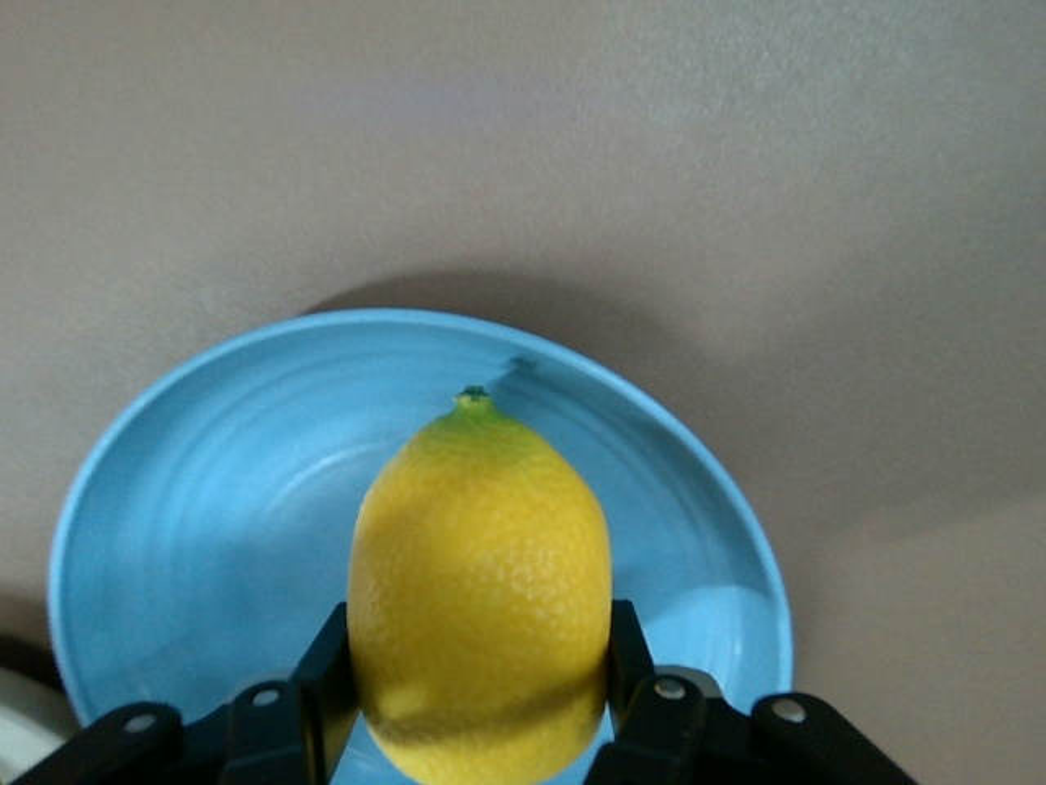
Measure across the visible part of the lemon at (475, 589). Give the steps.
Actual size ≈ 5.5 cm
Edges: (348, 589), (612, 589)
Size in the image = 612 - 348 = 264 px
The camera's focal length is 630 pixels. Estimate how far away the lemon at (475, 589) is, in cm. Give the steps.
Depth = focal length · actual size / size in the image = 630 · 5.5 / 264 = 13.1 cm
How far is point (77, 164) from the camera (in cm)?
16.7
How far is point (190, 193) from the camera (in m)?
0.167
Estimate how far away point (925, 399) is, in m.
0.168
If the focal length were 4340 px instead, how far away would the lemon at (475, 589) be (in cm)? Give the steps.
Depth = focal length · actual size / size in the image = 4340 · 5.5 / 264 = 90.4 cm
